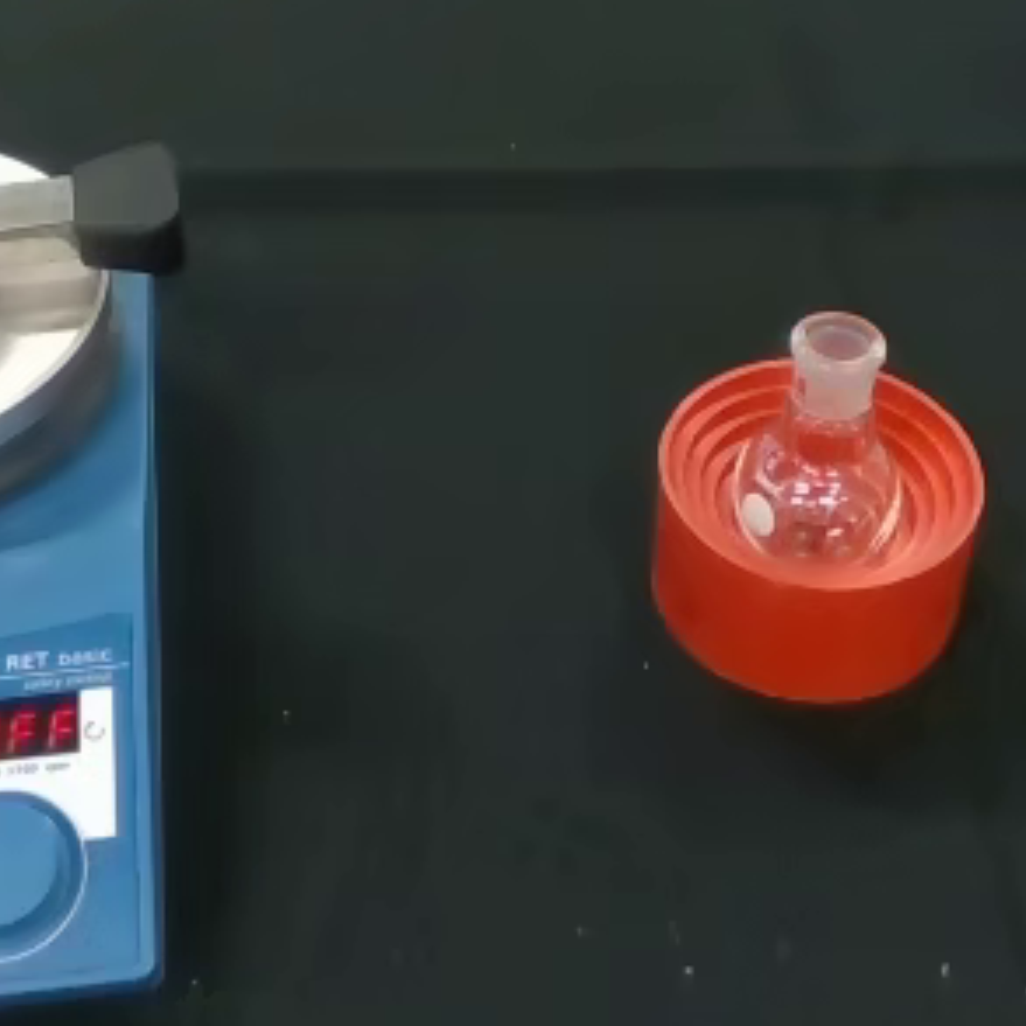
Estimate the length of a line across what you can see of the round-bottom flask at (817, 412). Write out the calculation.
Physical span: about 7.1 cm
Endpoints: (817, 313), (817, 558)
Apparent span = 558 - 313 = 245 px
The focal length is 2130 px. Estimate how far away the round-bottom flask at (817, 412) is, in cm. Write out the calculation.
Distance from the camera = focal length * physical span / apparent span = 2130 * 7.1 / 245 = 61.7 cm
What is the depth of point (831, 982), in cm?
55.4
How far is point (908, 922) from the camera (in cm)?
56.7
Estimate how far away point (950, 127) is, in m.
0.83
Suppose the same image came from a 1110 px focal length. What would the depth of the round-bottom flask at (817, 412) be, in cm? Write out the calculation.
Distance from the camera = focal length * physical span / apparent span = 1110 * 7.1 / 245 = 32.2 cm
